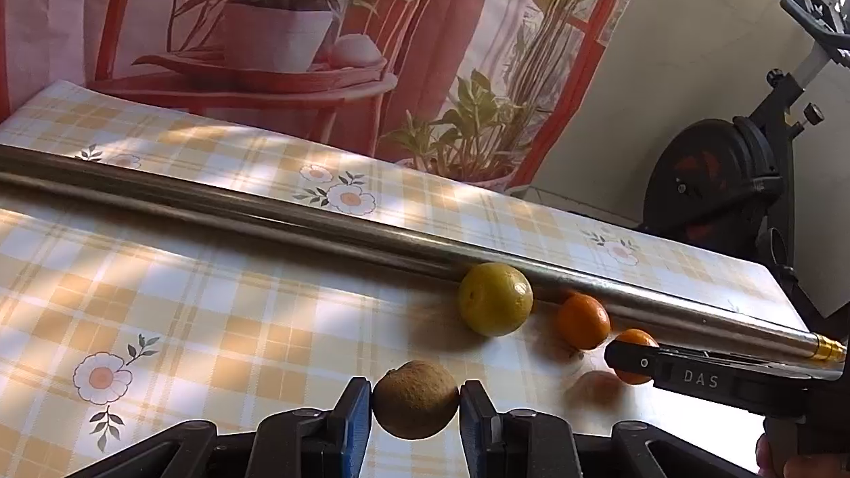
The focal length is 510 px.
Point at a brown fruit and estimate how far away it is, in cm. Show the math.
Position in the image: (416, 400)
Opposite edges: (400, 366), (432, 435)
Size in the image = √((432 − 400)² + (435 − 366)²) = 76 px
Actual size ≈ 2.2 cm
Distance from the camera = focal length × actual size / size in the image = 510 × 2.2 / 76 = 14.8 cm
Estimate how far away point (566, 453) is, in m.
0.085
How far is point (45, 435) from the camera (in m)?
0.181
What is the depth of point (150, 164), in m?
0.345
